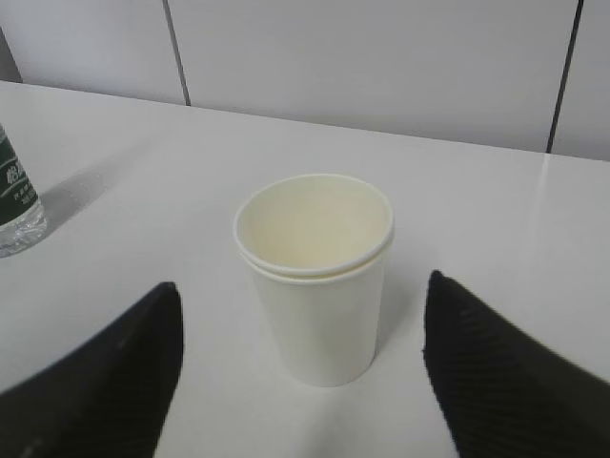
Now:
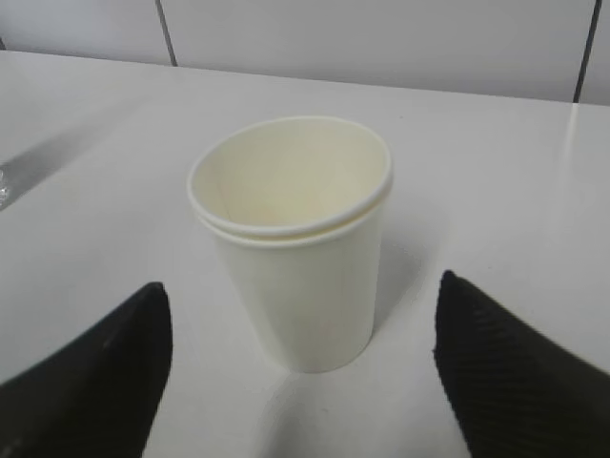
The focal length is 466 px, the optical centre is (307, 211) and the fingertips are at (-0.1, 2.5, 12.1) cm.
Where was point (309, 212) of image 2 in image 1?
[323, 253]
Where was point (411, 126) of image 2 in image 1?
[406, 172]
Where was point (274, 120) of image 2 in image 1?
[299, 176]
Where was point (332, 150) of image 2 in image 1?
[344, 202]
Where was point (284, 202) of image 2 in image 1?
[302, 244]
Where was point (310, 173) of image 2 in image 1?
[325, 220]
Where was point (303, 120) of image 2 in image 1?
[322, 177]
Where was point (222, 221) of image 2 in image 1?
[262, 261]
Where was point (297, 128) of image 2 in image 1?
[317, 183]
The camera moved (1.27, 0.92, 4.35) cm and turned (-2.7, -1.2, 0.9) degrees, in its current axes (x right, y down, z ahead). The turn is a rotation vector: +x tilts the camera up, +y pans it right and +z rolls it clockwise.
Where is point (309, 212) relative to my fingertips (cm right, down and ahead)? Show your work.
Same point in image 1: (323, 253)
Lens distortion: small
With the camera's turn undone = (323, 253) rotated by (2.7, 1.2, -0.9) degrees = (333, 231)
Disparity in x = 333 − 309 = 24 px
Pixels from centre = 333 − 307 = 26 px
Depth = (focal length × move right − pixels from centre × move ahead) ÷ disparity = (466 × 1.27 − 26 × 4.35) ÷ 24 = (591.82 − 113.1) ÷ 24 = 478.72 ÷ 24 = 19.9 cm
Right of the camera = (x − centre x) × depth ÷ focal length = (309 − 307) × 19.9 ÷ 466 = 0.1 cm
Down from the camera = (y − centre y) × depth ÷ focal length = (212 − 211) × 19.9 ÷ 466 = 0.0 cm
Offset = (right, down, depth) − fingertips = (0.1, 0.0, 19.9) − (-0.1, 2.5, 12.1) = (0.2, -2.5, 7.8) cm
If I closed now, would that point be between the fingertips? no
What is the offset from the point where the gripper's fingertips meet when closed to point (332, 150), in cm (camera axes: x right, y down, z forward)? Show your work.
Same point in image 1: (344, 202)
Lens distortion: small
With the camera's turn undone = (344, 202) rotated by (2.7, 1.2, -0.9) degrees = (354, 179)
Disparity in y = 179 − 150 = 29 px
Pixels from centre = 179 − 211 = -32 px
Depth = (focal length × move down − pixels from centre × move ahead) ÷ disparity = (466 × 0.92 − (-32) × 4.35) ÷ 29 = (428.72 − (-139.2)) ÷ 29 = 567.92 ÷ 29 = 19.6 cm
Right of the camera = (x − centre x) × depth ÷ focal length = (332 − 307) × 19.6 ÷ 466 = 1.1 cm
Down from the camera = (y − centre y) × depth ÷ focal length = (150 − 211) × 19.6 ÷ 466 = -2.6 cm
Offset = (right, down, depth) − fingertips = (1.1, -2.6, 19.6) − (-0.1, 2.5, 12.1) = (1.2, -5.1, 7.5) cm
If I closed now, would that point be between the fingertips? no
